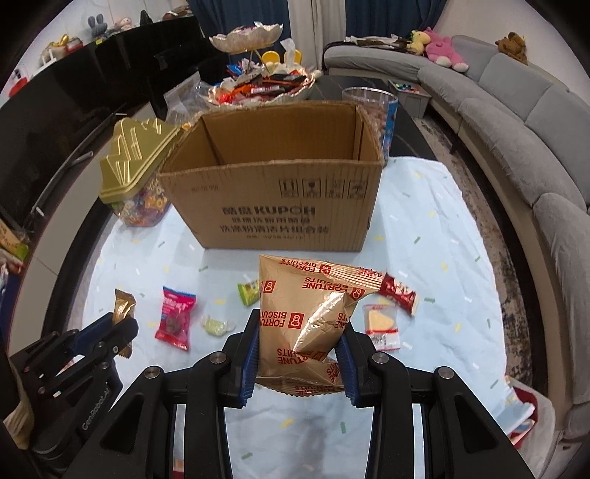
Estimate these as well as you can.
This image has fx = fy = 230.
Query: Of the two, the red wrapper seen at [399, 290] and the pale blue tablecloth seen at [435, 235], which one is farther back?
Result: the pale blue tablecloth
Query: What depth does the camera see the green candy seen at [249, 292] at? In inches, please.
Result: around 10.8 inches
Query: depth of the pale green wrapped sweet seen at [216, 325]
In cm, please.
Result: around 25.7 centimetres
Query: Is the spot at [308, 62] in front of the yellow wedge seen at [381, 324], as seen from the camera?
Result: no
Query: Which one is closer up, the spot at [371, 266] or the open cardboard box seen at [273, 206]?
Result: the open cardboard box seen at [273, 206]
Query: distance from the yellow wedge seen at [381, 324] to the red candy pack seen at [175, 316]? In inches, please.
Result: around 9.8 inches
